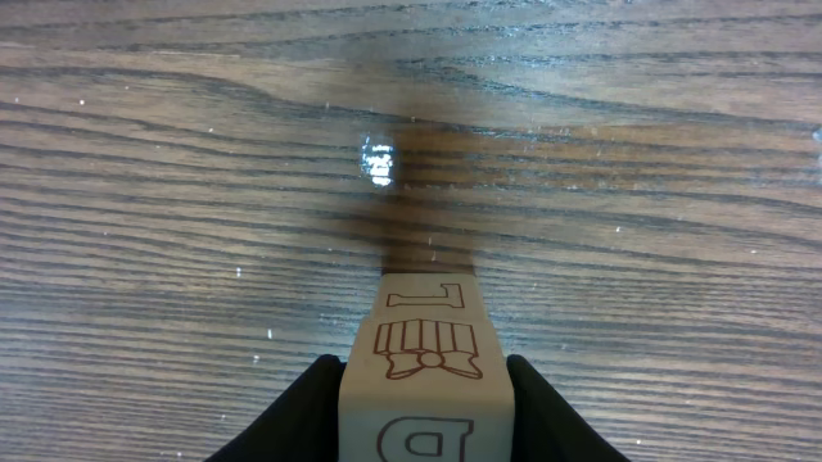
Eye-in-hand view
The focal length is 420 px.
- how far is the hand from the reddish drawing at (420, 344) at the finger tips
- 12 millimeters
